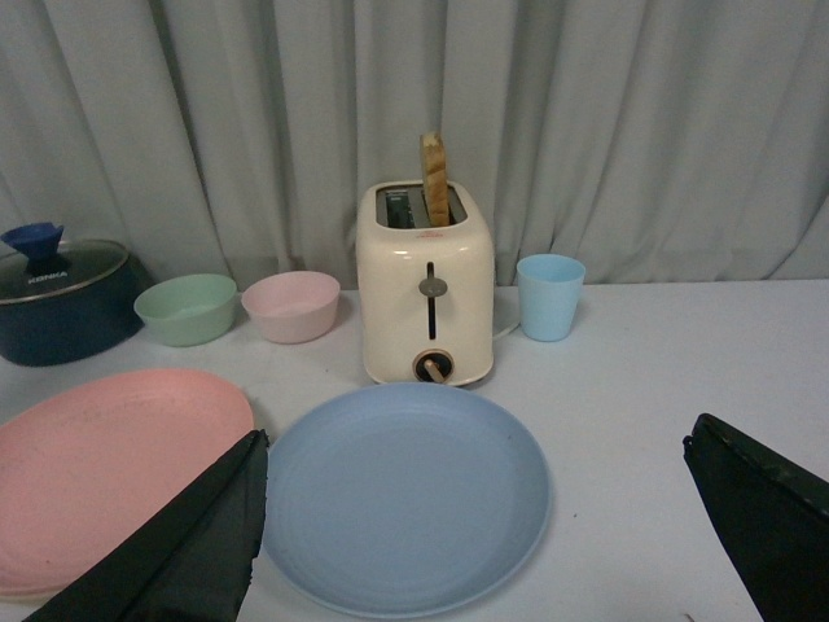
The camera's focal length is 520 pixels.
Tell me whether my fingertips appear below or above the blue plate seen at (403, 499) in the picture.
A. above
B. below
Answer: A
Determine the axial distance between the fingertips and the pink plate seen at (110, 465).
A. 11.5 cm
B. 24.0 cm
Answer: B
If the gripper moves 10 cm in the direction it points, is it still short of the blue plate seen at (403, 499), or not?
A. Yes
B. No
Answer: A
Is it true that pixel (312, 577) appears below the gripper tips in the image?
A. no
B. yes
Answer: B
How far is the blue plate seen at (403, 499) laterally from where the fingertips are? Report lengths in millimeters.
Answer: Left 18 mm
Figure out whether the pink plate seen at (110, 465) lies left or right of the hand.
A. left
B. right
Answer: A
